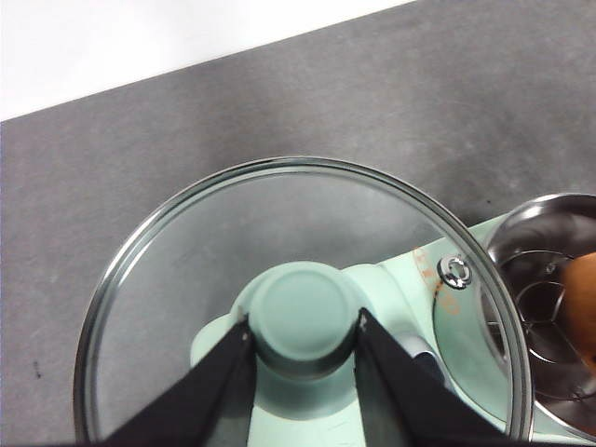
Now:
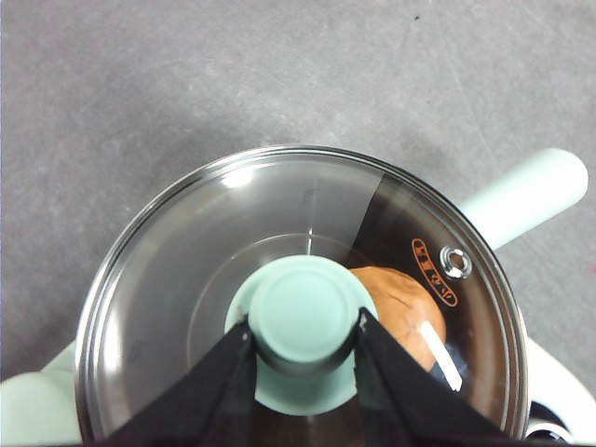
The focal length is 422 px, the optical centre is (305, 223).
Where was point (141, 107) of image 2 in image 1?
[430, 127]
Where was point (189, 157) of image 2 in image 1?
[456, 174]
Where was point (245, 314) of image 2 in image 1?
moved
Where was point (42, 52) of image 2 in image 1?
[372, 65]
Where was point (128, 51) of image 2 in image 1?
[431, 86]
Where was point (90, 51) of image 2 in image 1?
[405, 76]
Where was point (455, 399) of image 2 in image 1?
on the gripper
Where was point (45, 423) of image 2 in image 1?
[385, 296]
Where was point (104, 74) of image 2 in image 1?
[411, 95]
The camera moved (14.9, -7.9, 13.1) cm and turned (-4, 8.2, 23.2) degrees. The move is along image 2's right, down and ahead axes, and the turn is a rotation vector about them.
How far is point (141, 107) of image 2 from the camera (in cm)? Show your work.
In image 1: (430, 127)
Lens distortion: small
With the camera's turn undone = (430, 127) rotated by (4, -8.2, -23.2) degrees = (317, 69)
Shift in x = 317 - 141 = 176 px
Pixels from centre = 317 - 305 = 12 px
Depth = (focal length * move right - pixels from centre * move ahead) / shift = (422 * 14.9 - 12 * 13.1) / 176 = (6287.8 - 157.2) / 176 = 6130.6 / 176 = 34.8 cm
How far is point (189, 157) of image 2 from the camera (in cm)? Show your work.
In image 1: (456, 174)
Lens distortion: small
With the camera's turn undone = (456, 174) rotated by (4, -8.2, -23.2) degrees = (358, 104)
Shift in x = 358 - 189 = 169 px
Pixels from centre = 358 - 305 = 53 px
Depth = (focal length * move right - pixels from centre * move ahead) / shift = (422 * 14.9 - 53 * 13.1) / 169 = (6287.8 - 694.3) / 169 = 5593.5 / 169 = 33.1 cm
